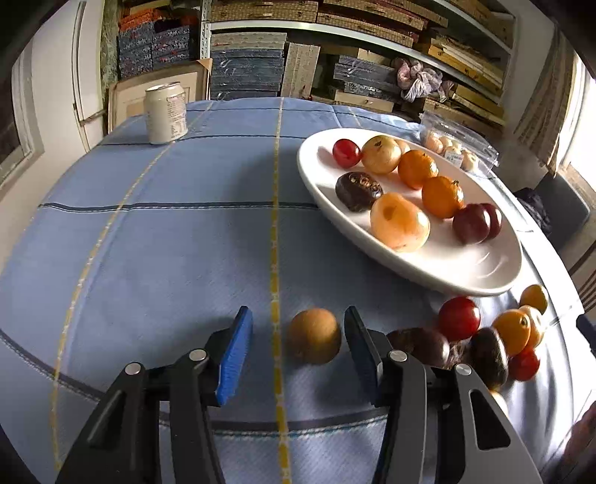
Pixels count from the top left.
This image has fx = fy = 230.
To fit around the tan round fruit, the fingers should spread 1.1 inches.
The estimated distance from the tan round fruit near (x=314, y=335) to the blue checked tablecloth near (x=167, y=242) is 5.1 inches.
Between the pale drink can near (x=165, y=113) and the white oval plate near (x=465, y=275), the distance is 15.5 inches.
